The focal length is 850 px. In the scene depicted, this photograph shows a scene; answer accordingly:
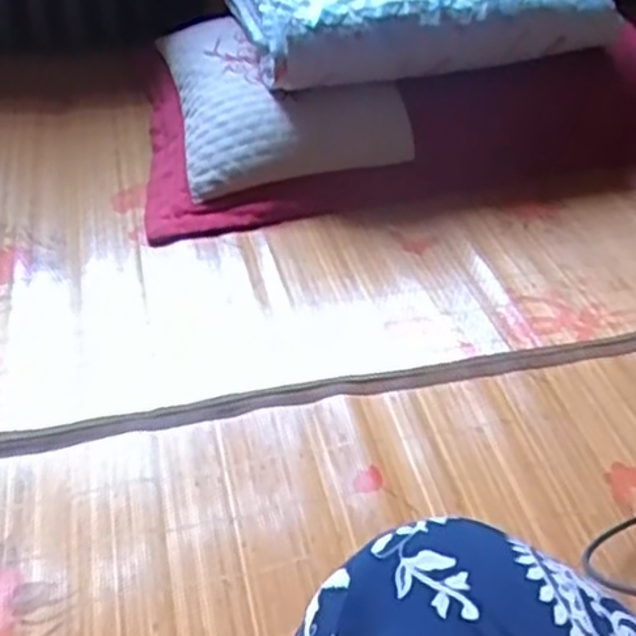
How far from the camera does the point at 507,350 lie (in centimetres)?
84.4

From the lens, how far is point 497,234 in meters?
1.039

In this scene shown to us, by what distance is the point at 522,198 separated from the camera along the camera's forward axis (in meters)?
1.165

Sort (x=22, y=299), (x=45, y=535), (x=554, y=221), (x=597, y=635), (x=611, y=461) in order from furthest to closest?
(x=554, y=221) > (x=22, y=299) > (x=611, y=461) > (x=45, y=535) > (x=597, y=635)

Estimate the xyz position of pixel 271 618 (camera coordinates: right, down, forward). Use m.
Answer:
(-0.032, 0.206, 0.591)

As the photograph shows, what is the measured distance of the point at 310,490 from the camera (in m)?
0.675

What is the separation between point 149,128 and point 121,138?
42 millimetres

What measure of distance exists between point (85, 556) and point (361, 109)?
0.681 m

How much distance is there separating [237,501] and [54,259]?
450 mm

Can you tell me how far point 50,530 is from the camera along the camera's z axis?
650mm

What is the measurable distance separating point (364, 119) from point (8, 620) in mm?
737

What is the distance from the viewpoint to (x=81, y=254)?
98.8cm

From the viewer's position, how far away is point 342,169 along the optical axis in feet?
3.663

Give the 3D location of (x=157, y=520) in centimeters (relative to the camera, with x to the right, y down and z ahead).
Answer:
(-12.2, 15.4, 65.8)

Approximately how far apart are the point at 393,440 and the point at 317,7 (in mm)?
589

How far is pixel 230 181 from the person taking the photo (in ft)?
3.461

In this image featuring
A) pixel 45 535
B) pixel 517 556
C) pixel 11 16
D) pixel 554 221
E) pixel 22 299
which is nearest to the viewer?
pixel 517 556

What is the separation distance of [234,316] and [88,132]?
0.478m

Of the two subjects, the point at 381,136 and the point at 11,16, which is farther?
the point at 11,16

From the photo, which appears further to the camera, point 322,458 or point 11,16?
point 11,16

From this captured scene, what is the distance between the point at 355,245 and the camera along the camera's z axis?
3.350 feet

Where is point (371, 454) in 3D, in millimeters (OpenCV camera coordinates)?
(44, 113, 708)
